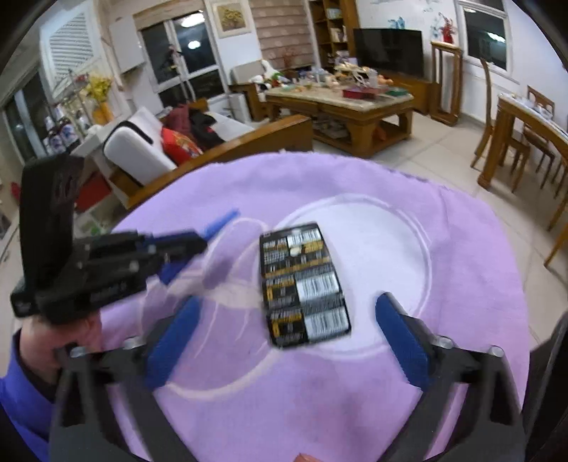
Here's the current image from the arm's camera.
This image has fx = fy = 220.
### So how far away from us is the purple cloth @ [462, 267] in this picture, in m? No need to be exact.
0.15 metres

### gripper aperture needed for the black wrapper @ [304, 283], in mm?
63 millimetres

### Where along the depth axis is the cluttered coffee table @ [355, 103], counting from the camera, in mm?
1291 millimetres

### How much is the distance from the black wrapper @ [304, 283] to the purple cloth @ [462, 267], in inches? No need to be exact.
6 inches

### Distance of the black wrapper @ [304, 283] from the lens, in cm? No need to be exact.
17 centimetres

